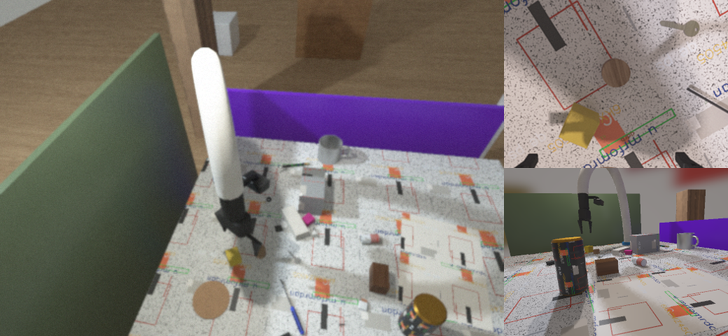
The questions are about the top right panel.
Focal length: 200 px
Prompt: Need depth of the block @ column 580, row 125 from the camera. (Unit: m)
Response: I'd say 0.225 m.

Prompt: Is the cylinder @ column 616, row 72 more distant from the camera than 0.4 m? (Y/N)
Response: N

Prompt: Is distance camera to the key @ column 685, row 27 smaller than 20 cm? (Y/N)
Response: N

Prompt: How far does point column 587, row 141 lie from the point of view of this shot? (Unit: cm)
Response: It's roughly 23.0 cm from the lens.

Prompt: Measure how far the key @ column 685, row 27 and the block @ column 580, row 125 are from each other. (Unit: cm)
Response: I get 17.5 cm.

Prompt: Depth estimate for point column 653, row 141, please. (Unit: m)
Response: Depth: 0.280 m.

